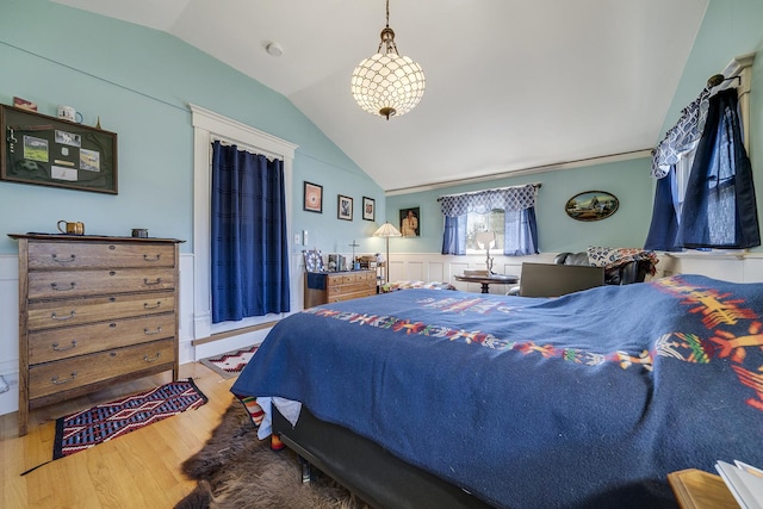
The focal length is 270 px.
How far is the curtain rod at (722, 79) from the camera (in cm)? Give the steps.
Edge pixels: (706, 82), (741, 77)
True span ≈ 17.9 cm
Apparent span = √((741 − 706)² + (82 − 77)²) = 35 px
Distance from the camera = focal length × true span ÷ apparent span = 270 × 17.9 ÷ 35 = 138.1 cm
